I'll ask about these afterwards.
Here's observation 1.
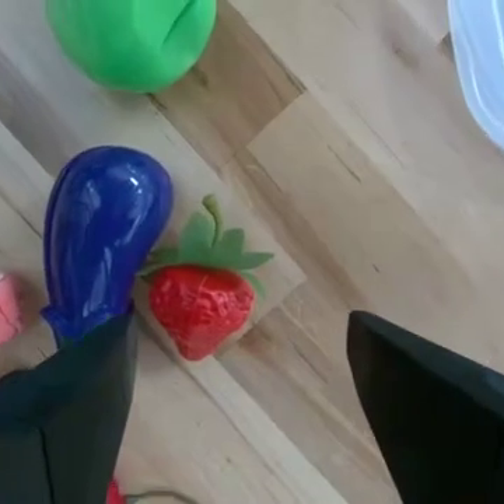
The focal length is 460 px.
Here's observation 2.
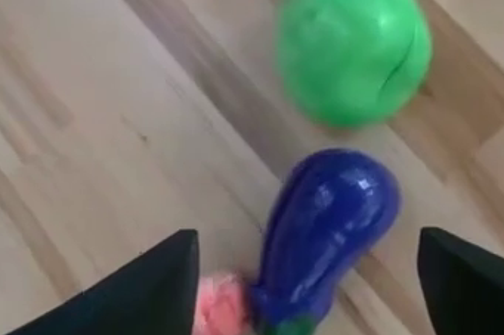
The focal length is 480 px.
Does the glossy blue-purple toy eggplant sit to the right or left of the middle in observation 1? Left
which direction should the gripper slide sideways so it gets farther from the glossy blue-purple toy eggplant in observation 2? Left
